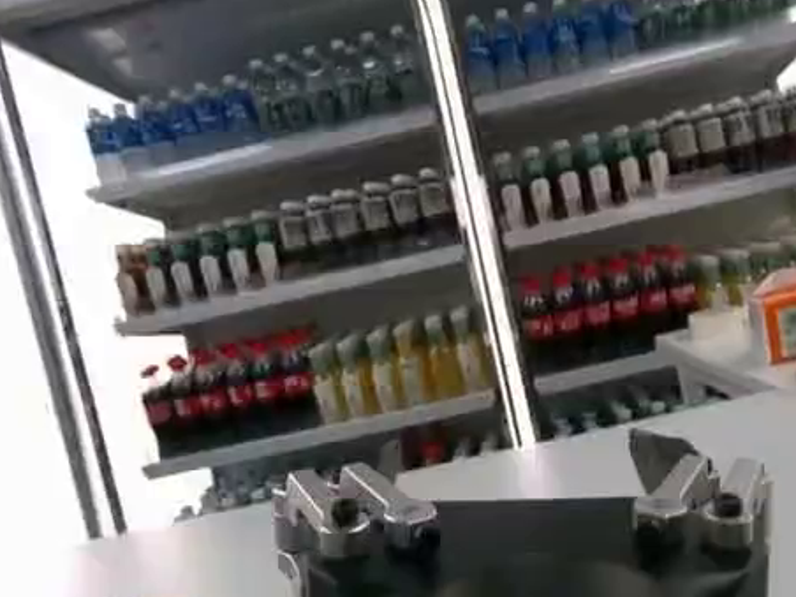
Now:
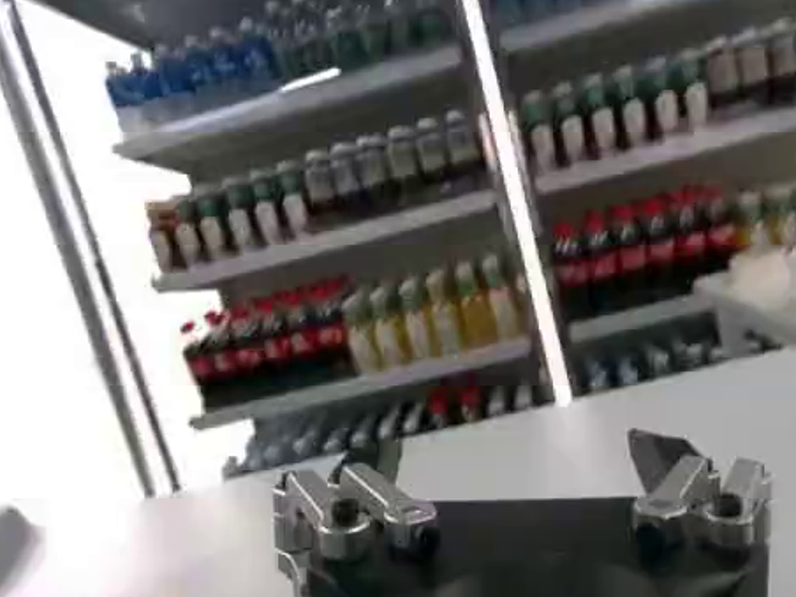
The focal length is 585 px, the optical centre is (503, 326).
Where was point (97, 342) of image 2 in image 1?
[55, 386]
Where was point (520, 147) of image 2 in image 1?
[490, 204]
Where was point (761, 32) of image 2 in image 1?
[718, 106]
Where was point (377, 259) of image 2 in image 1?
[345, 309]
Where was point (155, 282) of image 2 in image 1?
[120, 325]
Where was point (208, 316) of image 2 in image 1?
[172, 360]
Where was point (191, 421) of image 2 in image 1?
[144, 468]
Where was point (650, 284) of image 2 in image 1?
[614, 339]
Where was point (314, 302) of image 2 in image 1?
[281, 349]
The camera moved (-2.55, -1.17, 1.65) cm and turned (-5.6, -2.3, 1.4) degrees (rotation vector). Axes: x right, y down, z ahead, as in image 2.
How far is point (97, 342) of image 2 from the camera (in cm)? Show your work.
Same point in image 1: (55, 386)
Lens distortion: small
Without the rotation = (55, 386) rotated by (5.6, 2.3, -1.4) degrees = (95, 338)
Shift in y = 338 - 342 = -4 px, too small to triangulate
Depth: about 212.1 cm
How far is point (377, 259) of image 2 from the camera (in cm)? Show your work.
Same point in image 1: (345, 309)
Lens distortion: small
Without the rotation = (345, 309) rotated by (5.6, 2.3, -1.4) degrees = (368, 255)
Shift in x = 368 - 377 = -9 px, too small to triangulate
Depth: about 173.0 cm
